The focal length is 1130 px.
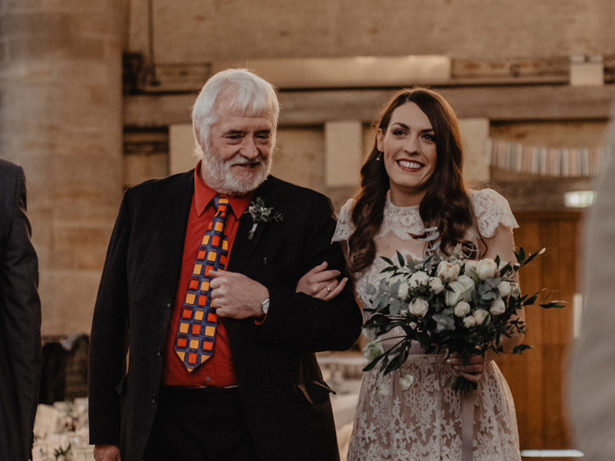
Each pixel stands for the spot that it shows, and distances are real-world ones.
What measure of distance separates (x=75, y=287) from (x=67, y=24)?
9.02 ft

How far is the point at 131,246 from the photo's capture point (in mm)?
3508

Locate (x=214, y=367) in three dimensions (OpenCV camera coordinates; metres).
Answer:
(-0.27, 0.40, 3.36)

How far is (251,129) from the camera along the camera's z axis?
135 inches

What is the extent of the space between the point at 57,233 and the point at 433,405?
858 centimetres

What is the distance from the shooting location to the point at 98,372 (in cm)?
351

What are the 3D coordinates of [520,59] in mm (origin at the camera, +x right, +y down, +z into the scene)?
(2279, -1832, 11976)

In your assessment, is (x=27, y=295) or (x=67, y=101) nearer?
(x=27, y=295)

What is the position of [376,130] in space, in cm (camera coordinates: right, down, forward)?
(25, -37, 413)

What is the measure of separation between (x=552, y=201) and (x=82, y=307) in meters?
5.07

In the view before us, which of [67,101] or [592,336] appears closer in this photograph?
[592,336]

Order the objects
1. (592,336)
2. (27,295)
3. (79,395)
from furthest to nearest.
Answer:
1. (79,395)
2. (27,295)
3. (592,336)

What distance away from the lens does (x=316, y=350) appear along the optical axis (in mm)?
3291

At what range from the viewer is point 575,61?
11.8 meters

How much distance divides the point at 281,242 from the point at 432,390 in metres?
0.77

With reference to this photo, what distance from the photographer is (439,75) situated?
1202 cm

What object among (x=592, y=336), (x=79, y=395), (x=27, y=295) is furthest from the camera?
(x=79, y=395)

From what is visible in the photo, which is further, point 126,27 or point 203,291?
point 126,27

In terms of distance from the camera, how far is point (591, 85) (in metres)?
11.8

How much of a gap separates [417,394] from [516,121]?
8.55m

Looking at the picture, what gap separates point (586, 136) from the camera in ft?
39.1

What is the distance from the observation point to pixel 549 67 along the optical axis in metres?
11.8

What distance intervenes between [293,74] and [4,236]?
9.17 metres
